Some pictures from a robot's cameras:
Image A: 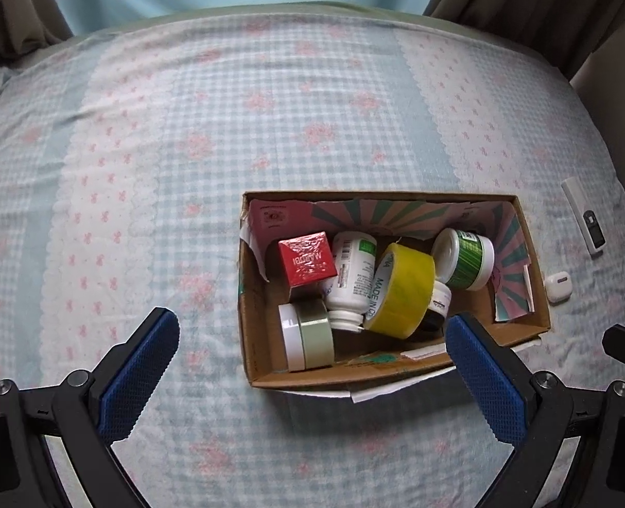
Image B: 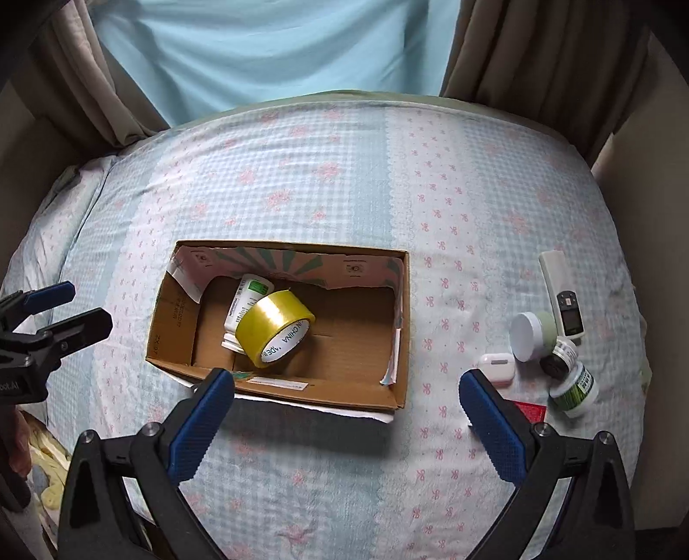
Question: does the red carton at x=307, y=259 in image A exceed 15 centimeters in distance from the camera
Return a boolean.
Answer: true

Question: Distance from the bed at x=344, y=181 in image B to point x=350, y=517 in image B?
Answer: distance from point x=350, y=517 in image B to the bed at x=344, y=181 in image B is roughly 53.3 centimeters

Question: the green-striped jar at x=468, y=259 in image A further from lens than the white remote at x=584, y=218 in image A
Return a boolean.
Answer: false

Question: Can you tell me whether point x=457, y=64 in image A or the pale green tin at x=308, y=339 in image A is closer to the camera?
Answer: Looking at point x=457, y=64 in image A and the pale green tin at x=308, y=339 in image A, what sits nearer the lens is the pale green tin at x=308, y=339 in image A.

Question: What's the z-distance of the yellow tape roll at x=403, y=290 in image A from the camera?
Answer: Looking through the camera, the yellow tape roll at x=403, y=290 in image A is about 28.1 centimeters away.

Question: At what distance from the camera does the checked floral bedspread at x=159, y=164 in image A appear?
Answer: From the look of it, the checked floral bedspread at x=159, y=164 in image A is 38.9 centimeters from the camera.

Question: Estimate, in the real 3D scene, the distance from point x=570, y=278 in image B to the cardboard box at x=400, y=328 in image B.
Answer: The real-world distance between point x=570, y=278 in image B and the cardboard box at x=400, y=328 in image B is approximately 34.1 centimeters.

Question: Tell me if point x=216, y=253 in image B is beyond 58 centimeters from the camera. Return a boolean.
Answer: false

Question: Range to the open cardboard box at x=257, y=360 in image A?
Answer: Looking through the camera, the open cardboard box at x=257, y=360 in image A is about 26.3 centimeters away.

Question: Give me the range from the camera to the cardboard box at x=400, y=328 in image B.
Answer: From where the picture was taken, the cardboard box at x=400, y=328 in image B is about 26.9 centimeters away.

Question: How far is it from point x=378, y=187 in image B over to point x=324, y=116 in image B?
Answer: The estimated distance from point x=324, y=116 in image B to point x=378, y=187 in image B is 26.9 centimeters.

